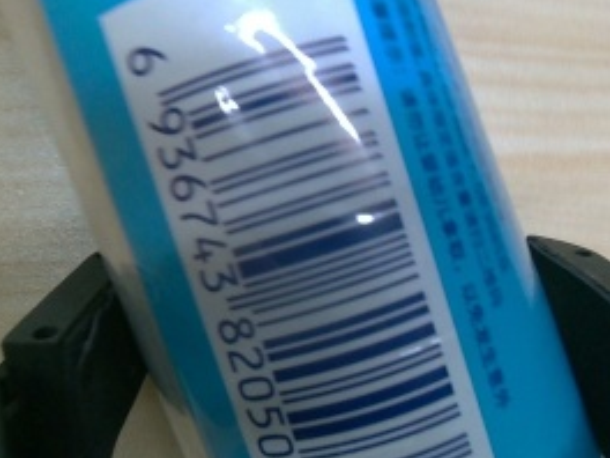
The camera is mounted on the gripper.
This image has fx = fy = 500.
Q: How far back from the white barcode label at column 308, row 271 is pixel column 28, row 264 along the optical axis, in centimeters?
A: 3.9 centimeters.
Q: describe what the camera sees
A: A shiny blue container with a white barcode panel sits between two black gripper fingers, over a pale wood-grain surface.
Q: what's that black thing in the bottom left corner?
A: It's one of the gripper's fingers.
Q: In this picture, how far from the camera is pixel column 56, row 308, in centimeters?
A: 7.0 centimeters.
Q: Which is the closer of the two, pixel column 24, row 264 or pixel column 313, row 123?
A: Pixel column 313, row 123.
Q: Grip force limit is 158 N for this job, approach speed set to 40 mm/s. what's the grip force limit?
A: 158 N
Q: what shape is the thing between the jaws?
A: It looks roughly cylindrical, with a rounded surface.
